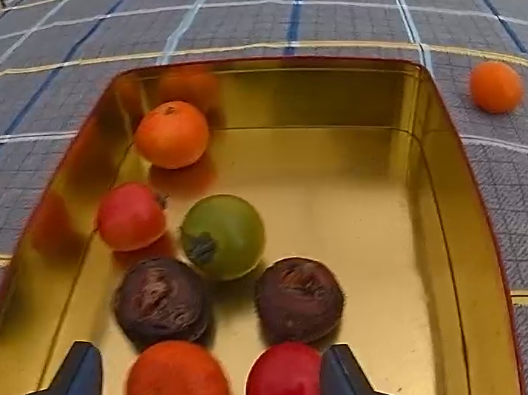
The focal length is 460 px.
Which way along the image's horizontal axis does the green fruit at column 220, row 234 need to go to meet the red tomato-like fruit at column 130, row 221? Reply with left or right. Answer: Left.
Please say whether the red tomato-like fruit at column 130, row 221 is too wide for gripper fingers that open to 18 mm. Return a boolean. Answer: True
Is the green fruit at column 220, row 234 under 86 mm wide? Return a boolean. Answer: True
